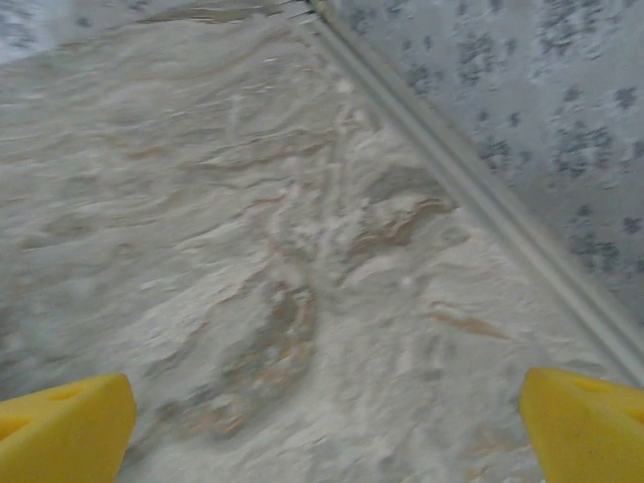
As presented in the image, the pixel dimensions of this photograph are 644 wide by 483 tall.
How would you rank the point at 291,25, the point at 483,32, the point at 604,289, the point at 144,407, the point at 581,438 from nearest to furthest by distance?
the point at 581,438
the point at 144,407
the point at 604,289
the point at 483,32
the point at 291,25

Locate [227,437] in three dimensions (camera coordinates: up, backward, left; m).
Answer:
(-0.112, -0.223, 0.055)

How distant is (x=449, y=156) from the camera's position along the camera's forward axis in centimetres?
32.1

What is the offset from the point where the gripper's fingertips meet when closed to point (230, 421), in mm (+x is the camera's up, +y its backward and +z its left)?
(-69, -134, 55)

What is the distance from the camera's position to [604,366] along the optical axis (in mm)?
234

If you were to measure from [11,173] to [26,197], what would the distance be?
3.2 centimetres

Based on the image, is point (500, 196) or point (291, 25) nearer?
point (500, 196)

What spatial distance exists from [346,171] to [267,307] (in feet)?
0.410

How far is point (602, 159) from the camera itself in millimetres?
263

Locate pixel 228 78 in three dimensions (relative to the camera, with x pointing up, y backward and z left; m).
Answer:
(0.152, -0.366, 0.088)

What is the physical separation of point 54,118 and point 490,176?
38.4cm

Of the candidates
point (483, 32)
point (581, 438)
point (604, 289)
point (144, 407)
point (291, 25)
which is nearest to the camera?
point (581, 438)

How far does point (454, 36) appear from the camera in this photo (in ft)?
1.099

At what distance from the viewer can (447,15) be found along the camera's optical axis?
1.089ft

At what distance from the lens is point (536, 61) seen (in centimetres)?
27.7

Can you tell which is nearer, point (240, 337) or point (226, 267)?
point (240, 337)

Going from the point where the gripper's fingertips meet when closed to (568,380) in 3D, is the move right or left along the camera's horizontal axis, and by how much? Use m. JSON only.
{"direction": "right", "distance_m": 0.050}

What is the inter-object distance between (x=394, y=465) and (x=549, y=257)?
17.6 centimetres

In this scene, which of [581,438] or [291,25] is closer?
[581,438]

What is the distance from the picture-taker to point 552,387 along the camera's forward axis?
0.082 meters

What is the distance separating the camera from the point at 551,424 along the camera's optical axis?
0.271ft

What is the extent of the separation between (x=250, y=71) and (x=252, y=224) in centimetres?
16.9

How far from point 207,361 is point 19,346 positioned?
0.408 feet

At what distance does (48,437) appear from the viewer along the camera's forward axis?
6.7cm

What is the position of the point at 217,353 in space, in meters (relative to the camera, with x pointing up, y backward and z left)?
(-0.070, -0.246, 0.066)

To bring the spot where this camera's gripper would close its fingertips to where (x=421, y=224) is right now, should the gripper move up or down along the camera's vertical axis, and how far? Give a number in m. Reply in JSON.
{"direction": "up", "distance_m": 0.048}

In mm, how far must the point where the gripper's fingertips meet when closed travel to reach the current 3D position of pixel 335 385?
151
